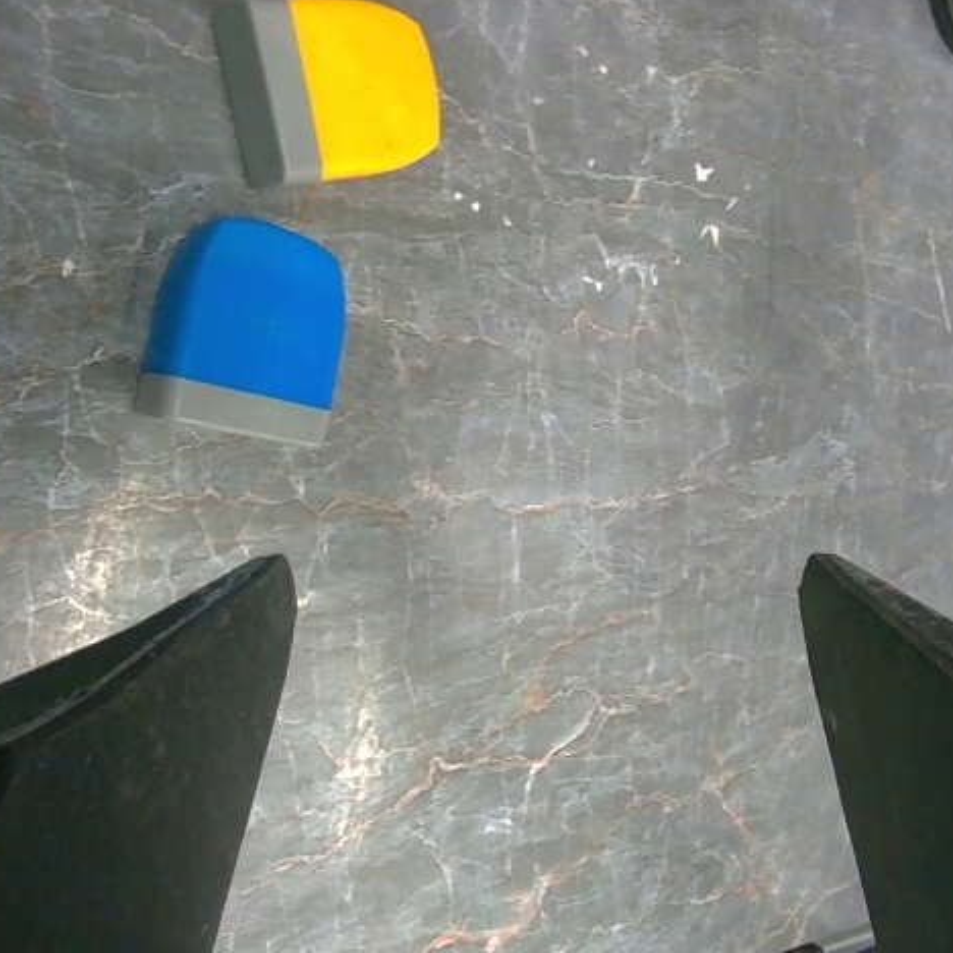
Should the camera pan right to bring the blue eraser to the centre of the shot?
no
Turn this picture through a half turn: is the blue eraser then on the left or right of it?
right
